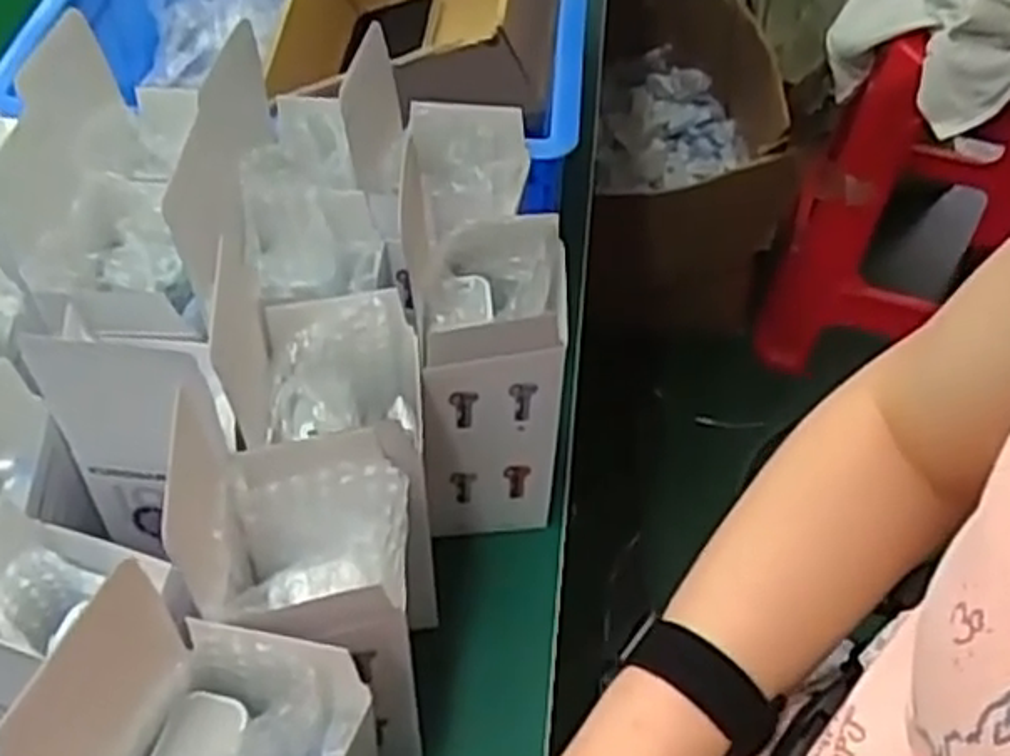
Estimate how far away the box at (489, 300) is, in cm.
58.9
